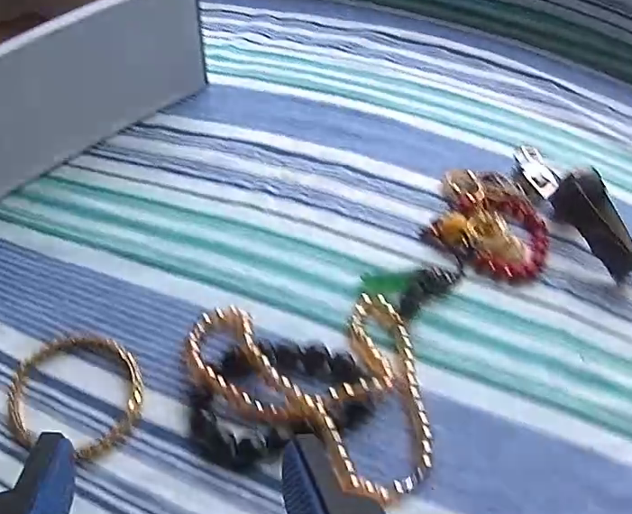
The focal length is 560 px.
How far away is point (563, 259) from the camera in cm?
31.6

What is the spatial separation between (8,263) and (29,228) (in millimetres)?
30

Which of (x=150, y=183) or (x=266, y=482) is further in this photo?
(x=150, y=183)

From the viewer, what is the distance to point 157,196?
0.328 metres

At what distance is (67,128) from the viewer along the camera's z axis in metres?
0.329

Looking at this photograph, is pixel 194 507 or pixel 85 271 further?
pixel 85 271

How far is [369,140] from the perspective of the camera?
0.369 metres

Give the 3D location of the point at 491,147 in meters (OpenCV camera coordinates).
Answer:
(0.127, -0.076, 0.376)

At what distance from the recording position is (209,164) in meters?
0.348

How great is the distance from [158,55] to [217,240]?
14.7cm

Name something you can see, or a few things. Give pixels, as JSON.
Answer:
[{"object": "black bead bracelet", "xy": [233, 449]}, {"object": "gold bangle", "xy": [77, 396]}, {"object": "red bead bracelet", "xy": [500, 230]}, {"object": "gold chain", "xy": [364, 386]}]

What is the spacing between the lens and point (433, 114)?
397 millimetres

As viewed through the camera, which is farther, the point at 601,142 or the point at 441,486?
the point at 601,142

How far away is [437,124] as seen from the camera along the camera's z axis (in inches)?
15.29

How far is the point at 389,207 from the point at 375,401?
12.5 cm

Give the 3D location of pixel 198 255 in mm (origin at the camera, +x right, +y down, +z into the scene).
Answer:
(-63, -1, 298)

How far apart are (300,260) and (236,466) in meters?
0.119

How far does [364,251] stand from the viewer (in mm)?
307
